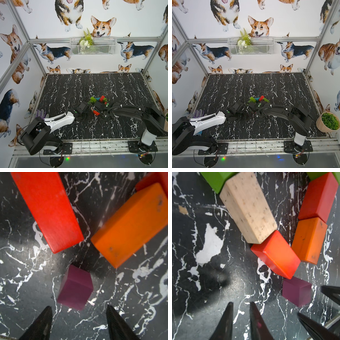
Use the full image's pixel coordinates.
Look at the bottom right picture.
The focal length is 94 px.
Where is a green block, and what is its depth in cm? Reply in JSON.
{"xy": [215, 179], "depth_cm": 8.2}
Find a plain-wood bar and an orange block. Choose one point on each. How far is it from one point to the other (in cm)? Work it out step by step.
Plain-wood bar: pixel (248, 208), depth ≈ 8.6 cm
Orange block: pixel (308, 240), depth ≈ 12.9 cm
Offset across the image ≈ 8.8 cm
Depth offset = 12.9 − 8.6 = 4.3 cm
Straight-line distance = √(offset across the image² + depth offset²) = √(8.8² + 4.3²) = 9.8 cm
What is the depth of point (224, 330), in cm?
6.1
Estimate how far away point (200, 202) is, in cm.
9.4
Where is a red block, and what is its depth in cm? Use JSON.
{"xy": [318, 196], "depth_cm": 13.0}
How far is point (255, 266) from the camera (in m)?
0.131
